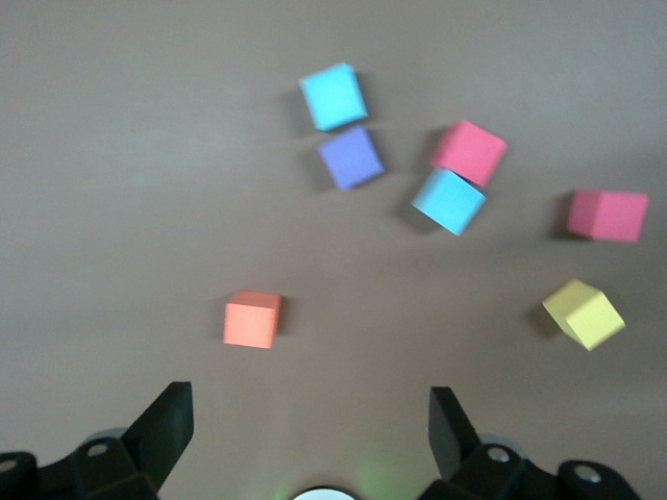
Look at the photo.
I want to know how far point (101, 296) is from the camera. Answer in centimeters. Approximately 59.9 centimeters.
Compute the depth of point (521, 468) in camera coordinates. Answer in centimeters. Approximately 10.0 centimeters.
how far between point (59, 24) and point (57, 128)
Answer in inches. Approximately 5.1 inches.
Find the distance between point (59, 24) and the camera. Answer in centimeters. Approximately 51.4 centimeters.
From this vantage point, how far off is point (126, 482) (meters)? Approximately 0.086 meters.
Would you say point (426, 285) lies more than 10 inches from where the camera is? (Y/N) Y.
